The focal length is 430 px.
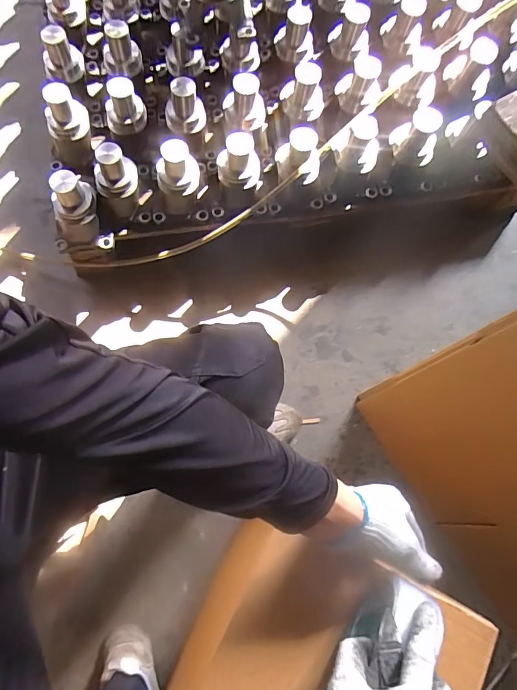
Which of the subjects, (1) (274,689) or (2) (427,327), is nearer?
(1) (274,689)

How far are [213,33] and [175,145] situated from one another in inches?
17.16

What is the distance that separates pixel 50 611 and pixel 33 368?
734 mm

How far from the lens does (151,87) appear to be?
1.01 metres

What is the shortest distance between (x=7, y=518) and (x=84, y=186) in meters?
0.60

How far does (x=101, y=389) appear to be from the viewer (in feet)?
0.88

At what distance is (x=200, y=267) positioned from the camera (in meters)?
0.95

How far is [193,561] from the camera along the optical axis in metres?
0.81

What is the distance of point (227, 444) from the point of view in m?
0.33

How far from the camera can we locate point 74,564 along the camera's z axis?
0.78 metres

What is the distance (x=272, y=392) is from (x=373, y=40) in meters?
0.86

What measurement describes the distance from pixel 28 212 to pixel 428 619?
3.779 feet

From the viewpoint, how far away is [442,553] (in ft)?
2.80

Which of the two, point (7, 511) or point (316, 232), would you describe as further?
point (316, 232)

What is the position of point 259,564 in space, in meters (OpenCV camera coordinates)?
(0.000, 0.263, 0.516)

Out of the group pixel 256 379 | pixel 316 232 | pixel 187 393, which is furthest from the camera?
pixel 316 232

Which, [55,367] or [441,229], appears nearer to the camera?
[55,367]

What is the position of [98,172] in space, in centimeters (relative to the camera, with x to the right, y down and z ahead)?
(-30.8, -32.9, 80.3)

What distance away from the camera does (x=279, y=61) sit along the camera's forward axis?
925 millimetres

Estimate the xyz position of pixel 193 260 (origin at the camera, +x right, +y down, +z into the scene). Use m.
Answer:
(-0.147, -0.185, 0.948)

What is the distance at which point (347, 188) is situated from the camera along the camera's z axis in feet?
2.88

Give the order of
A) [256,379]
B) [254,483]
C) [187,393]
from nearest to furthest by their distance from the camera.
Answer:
[187,393]
[254,483]
[256,379]

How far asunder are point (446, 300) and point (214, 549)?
0.72m
